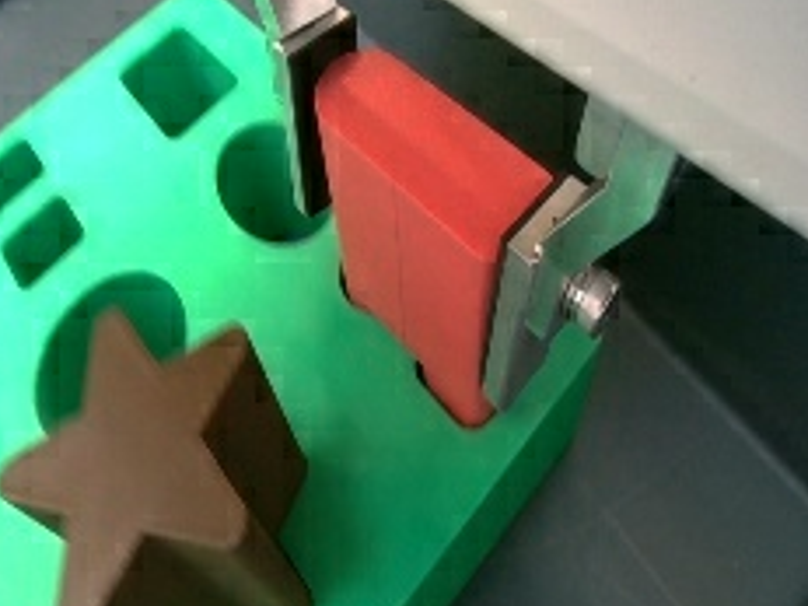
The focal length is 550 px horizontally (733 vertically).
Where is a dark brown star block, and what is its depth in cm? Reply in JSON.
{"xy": [169, 495], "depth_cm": 11.2}
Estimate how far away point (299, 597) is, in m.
0.133
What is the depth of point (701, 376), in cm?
20.0
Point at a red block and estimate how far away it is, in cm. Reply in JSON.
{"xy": [428, 197], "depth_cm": 11.6}
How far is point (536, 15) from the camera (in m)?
0.074
